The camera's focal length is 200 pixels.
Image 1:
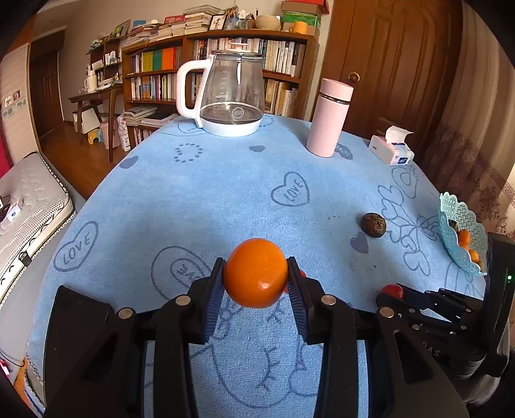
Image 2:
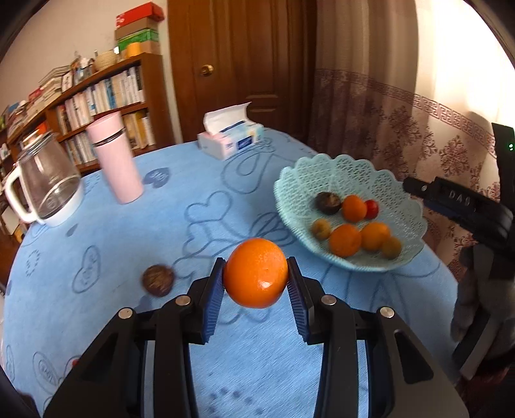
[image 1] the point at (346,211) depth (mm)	277
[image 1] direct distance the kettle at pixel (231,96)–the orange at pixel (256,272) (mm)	368
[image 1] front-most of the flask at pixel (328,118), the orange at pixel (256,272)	orange
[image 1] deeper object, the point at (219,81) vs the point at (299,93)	point at (299,93)
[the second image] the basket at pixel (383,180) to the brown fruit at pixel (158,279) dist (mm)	348
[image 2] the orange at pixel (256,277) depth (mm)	96
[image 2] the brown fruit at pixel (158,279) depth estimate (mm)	184
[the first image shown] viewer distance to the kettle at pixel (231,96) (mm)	353
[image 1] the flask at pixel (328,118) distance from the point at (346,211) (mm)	188
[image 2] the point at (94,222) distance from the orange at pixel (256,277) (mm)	340
